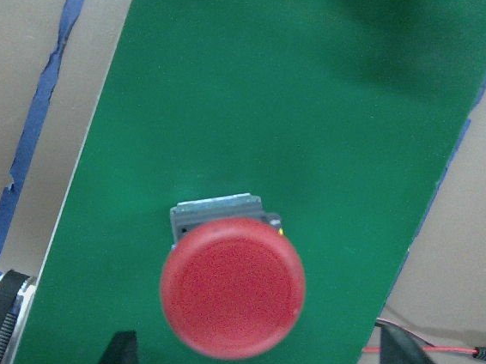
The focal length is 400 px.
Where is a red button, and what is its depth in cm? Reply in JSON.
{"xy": [233, 280], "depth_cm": 12.7}
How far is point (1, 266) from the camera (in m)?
0.24
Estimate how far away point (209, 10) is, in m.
0.16
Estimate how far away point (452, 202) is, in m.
0.25
